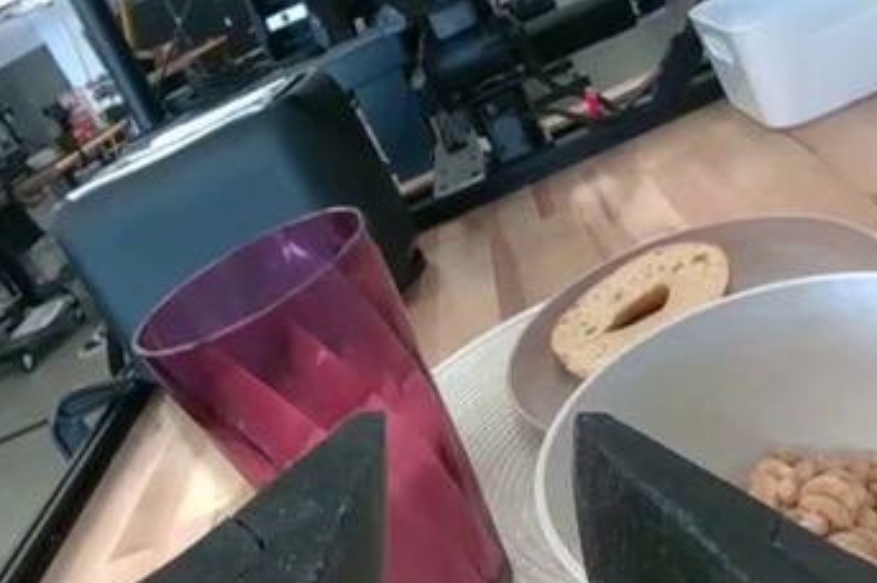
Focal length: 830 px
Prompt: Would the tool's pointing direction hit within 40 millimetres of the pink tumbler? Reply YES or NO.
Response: NO.

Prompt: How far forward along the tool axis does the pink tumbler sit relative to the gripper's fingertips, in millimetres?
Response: 134 millimetres.

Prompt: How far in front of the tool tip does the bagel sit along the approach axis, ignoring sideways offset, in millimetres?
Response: 311 millimetres.

